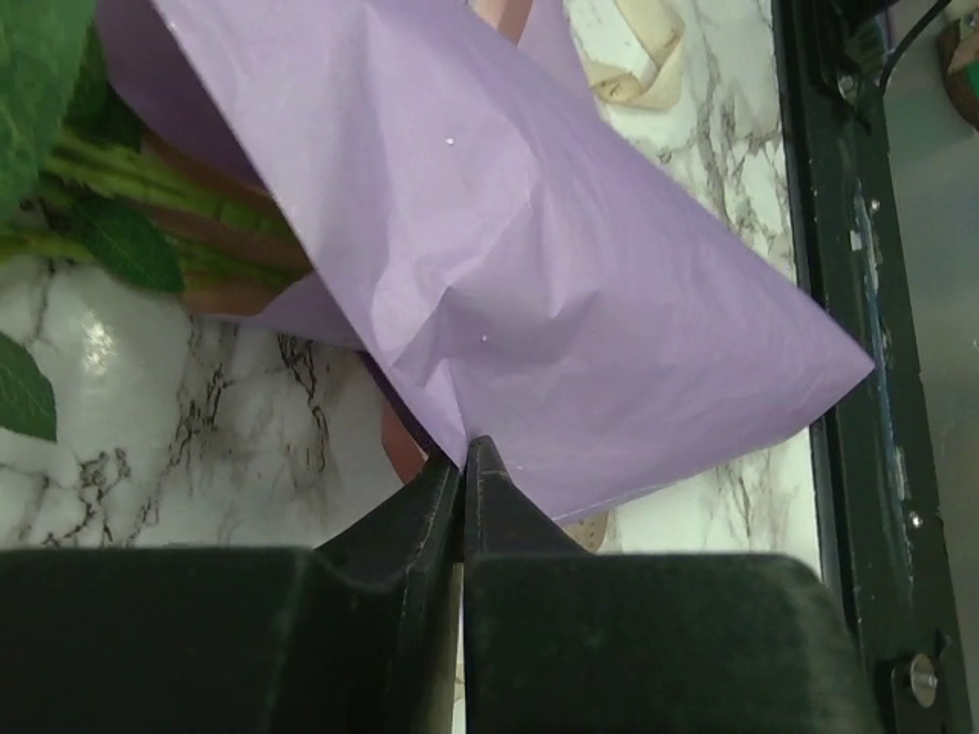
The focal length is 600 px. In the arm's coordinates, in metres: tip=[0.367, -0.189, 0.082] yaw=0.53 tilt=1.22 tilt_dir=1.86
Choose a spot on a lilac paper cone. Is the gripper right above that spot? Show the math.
Lilac paper cone: at (548, 302)
Going straight down, the gripper lands at: (372, 474)
Error right in the picture: about 0.002 m
Error up in the picture: about 0.029 m
Picture right, in the arm's axes = (cos(yaw), sin(yaw)) = (cos(0.53), sin(0.53)) = (0.863, 0.506)
Picture up, in the arm's axes = (-sin(yaw), cos(yaw)) = (-0.506, 0.863)
Move = error right * picture right + error up * picture up = 0.002 * (0.863, 0.506) + 0.029 * (-0.506, 0.863) = (-0.013, 0.026) m
Goal = tip + move = (0.367, -0.189) + (-0.013, 0.026) = (0.354, -0.163) m
Length of the move = sqrt((-0.013)^2 + 0.026^2) = 0.029 m
Lined up (within 0.02 m)? 0.029 >= 0.02, so no
